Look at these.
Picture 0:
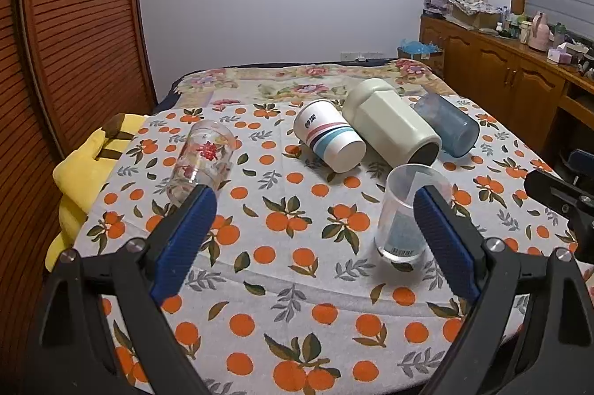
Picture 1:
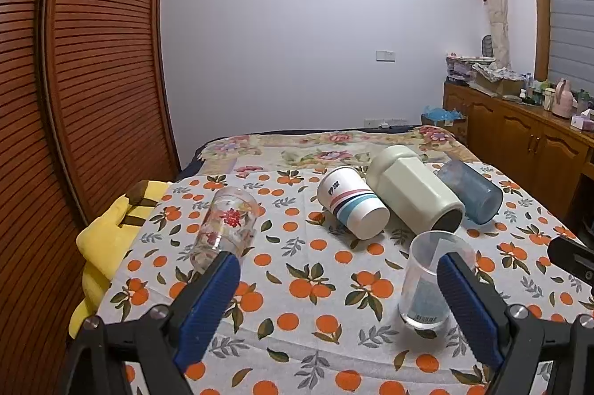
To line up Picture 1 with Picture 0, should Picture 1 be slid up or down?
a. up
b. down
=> a
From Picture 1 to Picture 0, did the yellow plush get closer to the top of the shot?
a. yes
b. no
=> a
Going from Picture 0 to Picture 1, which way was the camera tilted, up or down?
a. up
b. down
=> a
